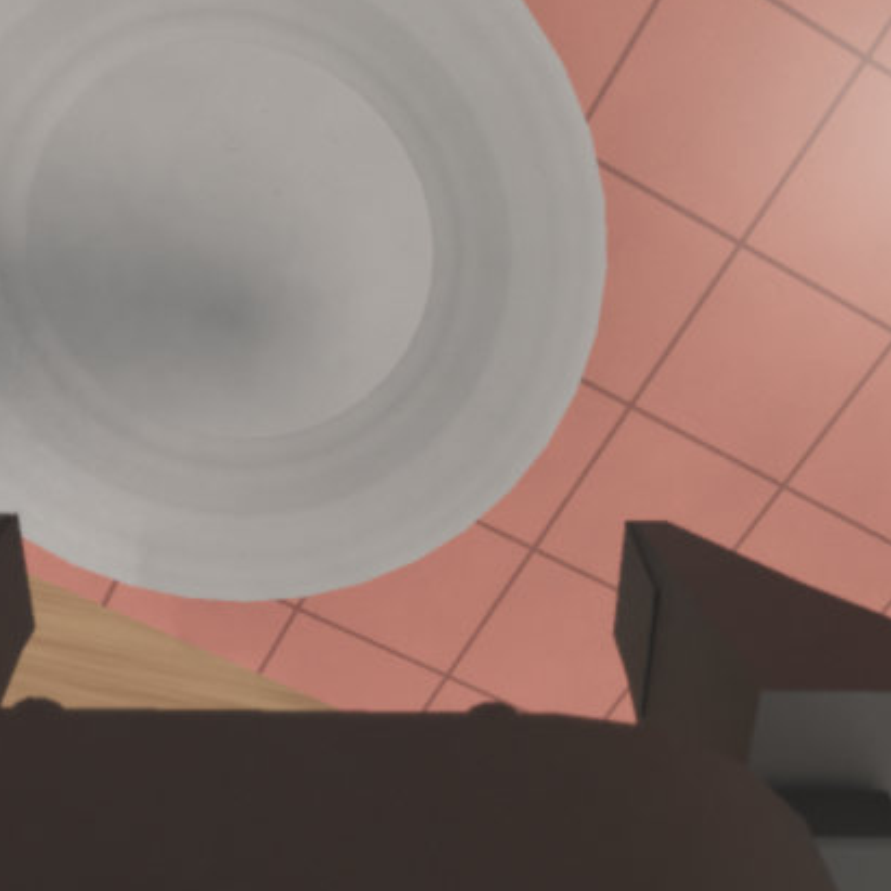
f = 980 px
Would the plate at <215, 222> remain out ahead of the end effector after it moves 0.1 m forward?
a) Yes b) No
b) No

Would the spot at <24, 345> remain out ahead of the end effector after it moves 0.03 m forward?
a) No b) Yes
b) Yes

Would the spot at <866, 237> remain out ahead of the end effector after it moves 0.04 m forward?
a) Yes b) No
a) Yes

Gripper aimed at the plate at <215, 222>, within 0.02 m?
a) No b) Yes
a) No

